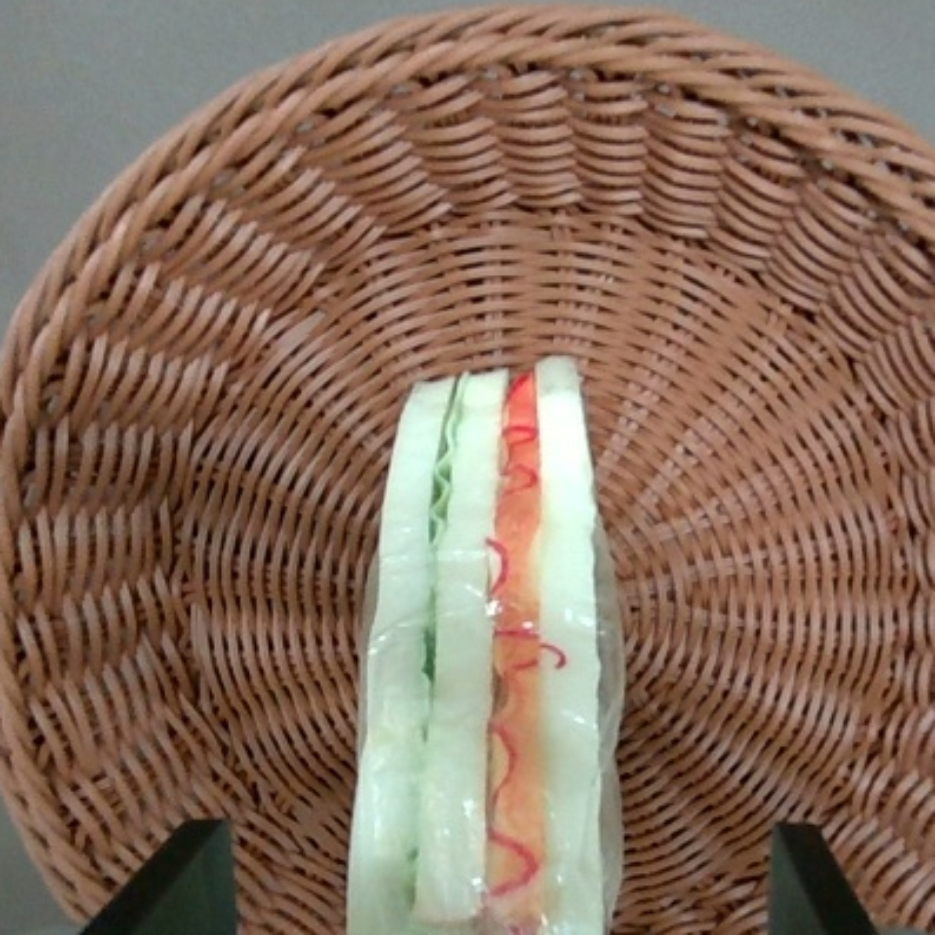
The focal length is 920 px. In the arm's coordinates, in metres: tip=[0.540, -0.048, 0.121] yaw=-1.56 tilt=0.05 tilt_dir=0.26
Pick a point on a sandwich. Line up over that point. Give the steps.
Sandwich: pixel (483, 745)
Spot straight below the gripper: (511, 819)
Error right in the image ≈ -0.006 m
Error up in the image ≈ 0.011 m
Image right, in the arm's axes = (cos(yaw), sin(yaw)) = (cos(-1.56), sin(-1.56)) = (0.011, -1.000)
Image up, in the arm's axes = (-sin(yaw), cos(yaw)) = (1.000, 0.011)
Move = error right × image right + error up × image up = -0.006 × (0.011, -1.000) + 0.011 × (1.000, 0.011) = (0.011, 0.006) m
Target = tip + move = (0.540, -0.048) + (0.011, 0.006) = (0.551, -0.042) m
Distance to move = √(0.011² + 0.006²) = 0.013 m
Already lined up (within 0.02 m)? 0.013 < 0.02, so yes
